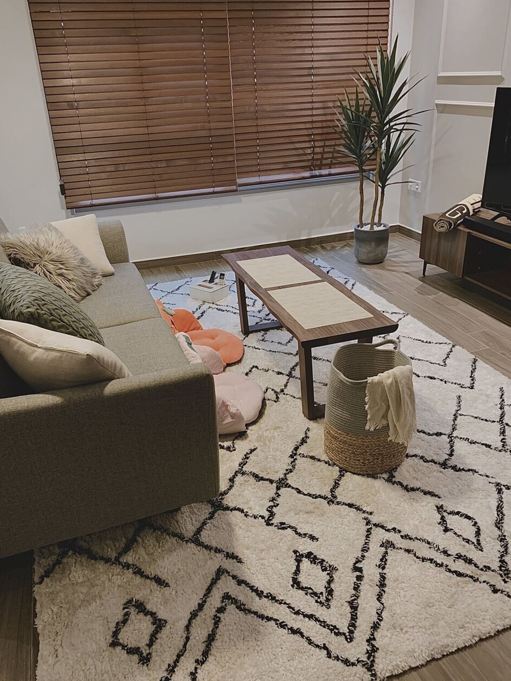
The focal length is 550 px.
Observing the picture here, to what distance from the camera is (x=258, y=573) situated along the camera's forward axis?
1.62 m

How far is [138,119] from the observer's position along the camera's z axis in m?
3.88

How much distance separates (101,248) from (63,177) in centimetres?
124

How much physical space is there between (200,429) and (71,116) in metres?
3.04

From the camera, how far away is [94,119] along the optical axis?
3.80 m

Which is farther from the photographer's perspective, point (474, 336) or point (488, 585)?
point (474, 336)

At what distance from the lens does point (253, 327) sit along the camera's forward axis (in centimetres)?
312

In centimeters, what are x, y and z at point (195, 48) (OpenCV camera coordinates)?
(-42, -206, 382)

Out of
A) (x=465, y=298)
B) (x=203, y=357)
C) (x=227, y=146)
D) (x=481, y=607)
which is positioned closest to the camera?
(x=481, y=607)

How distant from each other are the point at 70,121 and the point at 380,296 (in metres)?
2.44

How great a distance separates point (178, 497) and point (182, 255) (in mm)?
2960

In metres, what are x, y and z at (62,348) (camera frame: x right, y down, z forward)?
(-0.50, 0.02, 1.41)

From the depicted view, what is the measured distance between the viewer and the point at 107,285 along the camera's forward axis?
281 cm

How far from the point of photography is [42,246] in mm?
2578

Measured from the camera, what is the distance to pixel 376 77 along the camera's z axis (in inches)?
145

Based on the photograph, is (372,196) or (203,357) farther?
(372,196)

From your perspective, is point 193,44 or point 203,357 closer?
point 203,357

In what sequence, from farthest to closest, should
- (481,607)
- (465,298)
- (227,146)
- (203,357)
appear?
1. (227,146)
2. (465,298)
3. (203,357)
4. (481,607)

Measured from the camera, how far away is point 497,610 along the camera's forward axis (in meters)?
1.47

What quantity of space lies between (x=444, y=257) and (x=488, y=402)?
149 centimetres

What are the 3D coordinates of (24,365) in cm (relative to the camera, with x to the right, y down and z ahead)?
(-61, 7, 145)

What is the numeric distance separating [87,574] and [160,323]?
1.07m

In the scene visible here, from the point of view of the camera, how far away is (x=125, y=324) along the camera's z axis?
2384mm
